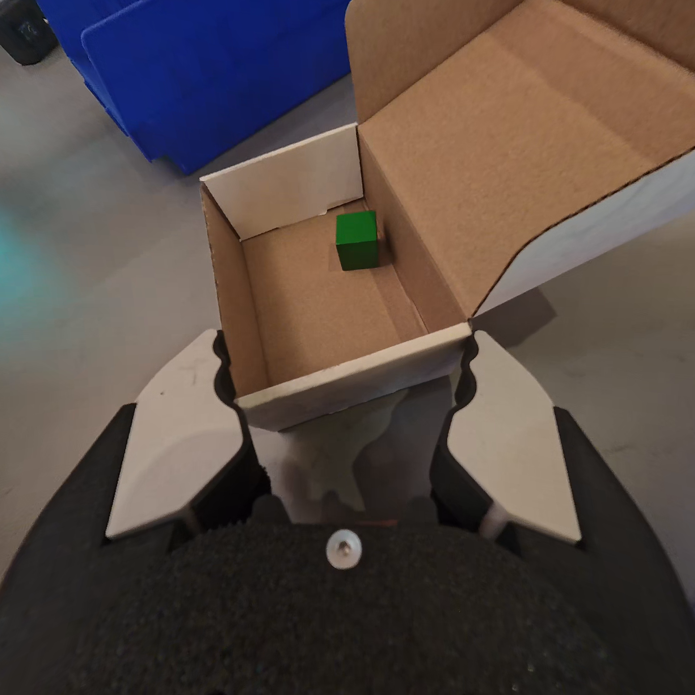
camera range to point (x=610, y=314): 16.1 cm
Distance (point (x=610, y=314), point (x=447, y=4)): 17.8 cm
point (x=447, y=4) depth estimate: 14.1 cm
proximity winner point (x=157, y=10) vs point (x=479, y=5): Point (x=479, y=5)
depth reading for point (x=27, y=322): 23.1 cm
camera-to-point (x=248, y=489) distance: 7.4 cm
